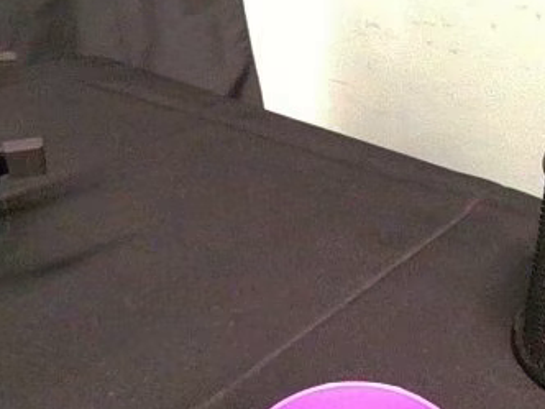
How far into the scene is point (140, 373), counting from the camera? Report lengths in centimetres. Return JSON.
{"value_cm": 32}

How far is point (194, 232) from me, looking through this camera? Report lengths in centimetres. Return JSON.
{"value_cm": 43}

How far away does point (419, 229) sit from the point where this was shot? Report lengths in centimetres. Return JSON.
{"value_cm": 41}

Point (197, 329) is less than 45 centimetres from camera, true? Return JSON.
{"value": true}

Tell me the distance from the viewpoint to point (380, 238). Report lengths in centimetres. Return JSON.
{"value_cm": 40}

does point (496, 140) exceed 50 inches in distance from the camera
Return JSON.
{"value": false}

